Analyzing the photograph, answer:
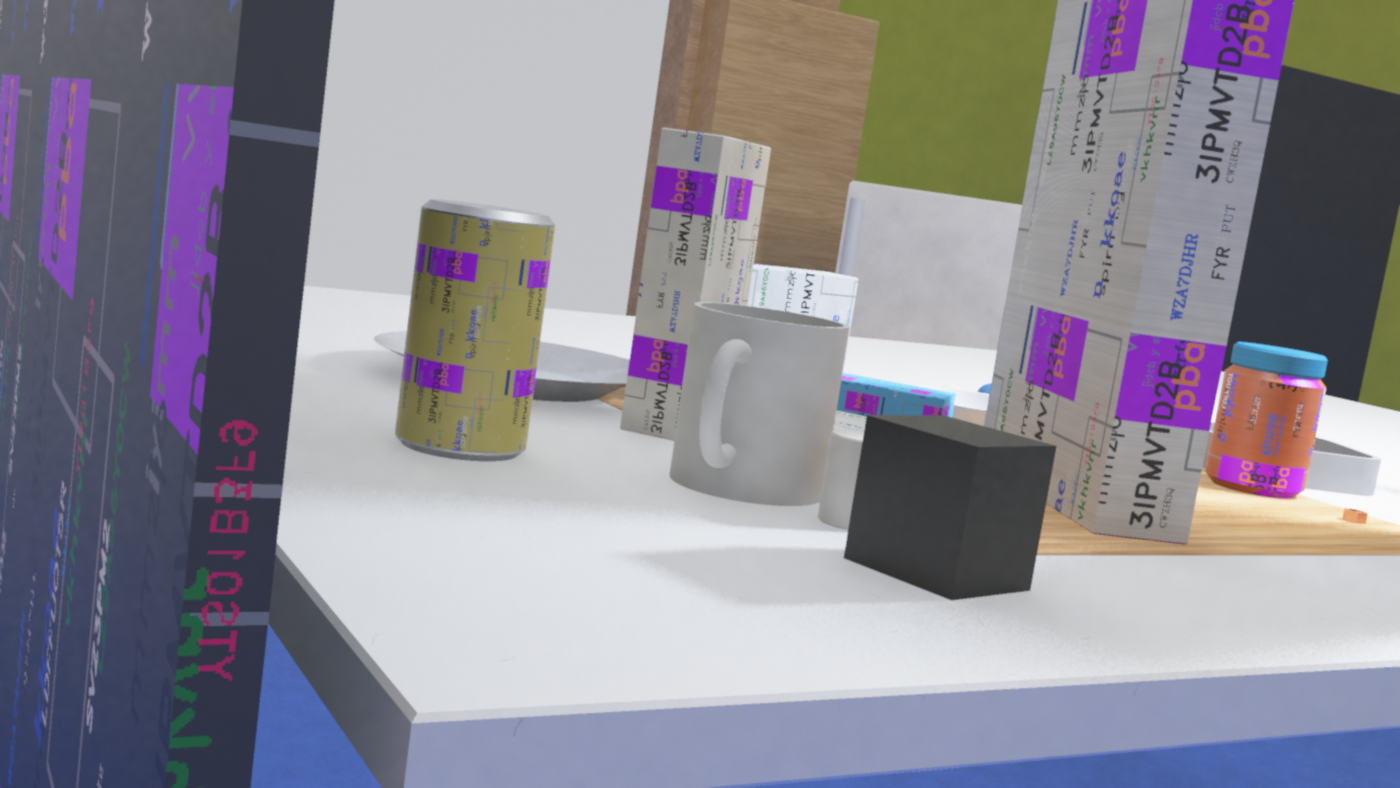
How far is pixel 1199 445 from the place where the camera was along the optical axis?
751 millimetres

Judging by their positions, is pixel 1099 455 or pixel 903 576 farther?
pixel 1099 455

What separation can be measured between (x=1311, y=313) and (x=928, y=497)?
2860 millimetres

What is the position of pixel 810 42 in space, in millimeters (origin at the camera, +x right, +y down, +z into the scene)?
(231, -735, 3051)

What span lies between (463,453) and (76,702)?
9.91 inches

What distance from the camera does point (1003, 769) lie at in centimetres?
221.2

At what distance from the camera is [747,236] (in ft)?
2.919

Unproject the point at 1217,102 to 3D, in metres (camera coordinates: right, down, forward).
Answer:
(0.257, -0.145, 0.724)

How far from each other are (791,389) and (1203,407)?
22.0 cm

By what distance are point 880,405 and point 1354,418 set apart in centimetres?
91.8

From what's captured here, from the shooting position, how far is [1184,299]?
0.738m

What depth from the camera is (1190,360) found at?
0.743 metres

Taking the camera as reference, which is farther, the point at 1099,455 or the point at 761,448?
the point at 1099,455

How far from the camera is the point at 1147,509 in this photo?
75.3 centimetres

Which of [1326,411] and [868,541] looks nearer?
[868,541]

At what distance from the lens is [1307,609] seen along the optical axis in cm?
65.5

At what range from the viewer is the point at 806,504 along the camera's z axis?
0.719 metres

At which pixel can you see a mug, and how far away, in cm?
[758,404], 69.9 cm

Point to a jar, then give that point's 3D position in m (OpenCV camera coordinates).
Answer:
(1267, 420), at (0.369, 0.017, 0.949)
